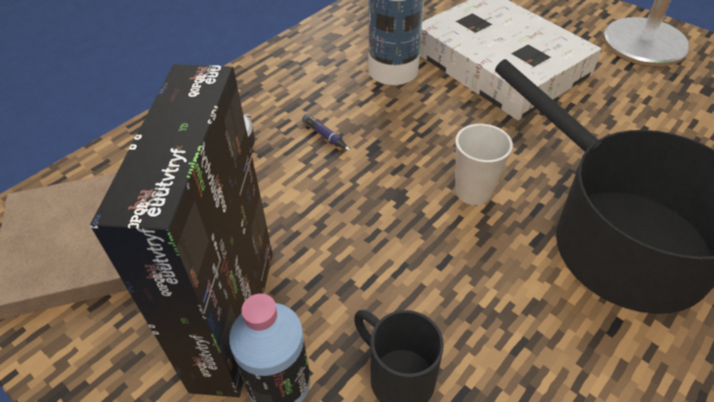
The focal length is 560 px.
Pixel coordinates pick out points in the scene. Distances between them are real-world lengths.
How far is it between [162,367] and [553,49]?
2.508ft

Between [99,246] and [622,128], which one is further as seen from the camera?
[622,128]

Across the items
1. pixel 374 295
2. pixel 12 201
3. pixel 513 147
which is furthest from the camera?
pixel 513 147

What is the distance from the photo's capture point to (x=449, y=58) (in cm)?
95.2

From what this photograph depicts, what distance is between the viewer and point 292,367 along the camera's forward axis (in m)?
0.529

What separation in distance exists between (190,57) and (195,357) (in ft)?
7.348

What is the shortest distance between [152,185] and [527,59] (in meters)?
0.695

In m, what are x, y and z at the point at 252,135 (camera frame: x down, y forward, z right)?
(-0.099, 0.841, -0.158)

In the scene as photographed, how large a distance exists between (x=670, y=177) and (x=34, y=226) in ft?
2.736

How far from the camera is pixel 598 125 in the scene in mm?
882

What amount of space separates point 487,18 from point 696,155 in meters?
0.445

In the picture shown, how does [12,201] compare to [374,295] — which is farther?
[12,201]

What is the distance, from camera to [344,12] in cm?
111.8

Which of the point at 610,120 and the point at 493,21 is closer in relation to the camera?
the point at 610,120

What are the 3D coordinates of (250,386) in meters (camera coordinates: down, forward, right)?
(0.183, 0.549, -0.105)

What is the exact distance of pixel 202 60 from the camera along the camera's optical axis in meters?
2.515

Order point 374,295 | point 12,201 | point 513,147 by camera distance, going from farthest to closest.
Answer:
point 513,147 > point 12,201 > point 374,295

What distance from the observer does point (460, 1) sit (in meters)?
1.142

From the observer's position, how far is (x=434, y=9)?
112.0cm

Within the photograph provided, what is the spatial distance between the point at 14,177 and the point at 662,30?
2090mm

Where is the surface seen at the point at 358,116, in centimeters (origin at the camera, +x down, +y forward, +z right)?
(-13.8, 90.5, 0.2)

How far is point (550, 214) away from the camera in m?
0.762

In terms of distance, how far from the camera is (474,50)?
92.9 cm
